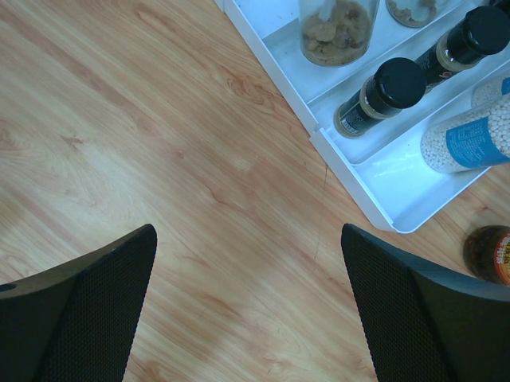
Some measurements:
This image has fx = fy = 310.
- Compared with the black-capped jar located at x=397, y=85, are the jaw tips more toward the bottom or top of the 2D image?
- The jaw tips are nearer the bottom of the 2D image than the black-capped jar located at x=397, y=85.
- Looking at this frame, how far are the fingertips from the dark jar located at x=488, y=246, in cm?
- The gap is 29.9 centimeters.
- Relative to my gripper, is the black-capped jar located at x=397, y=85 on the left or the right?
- right
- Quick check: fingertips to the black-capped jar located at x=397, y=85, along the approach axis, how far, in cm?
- Something like 13.4 centimeters.
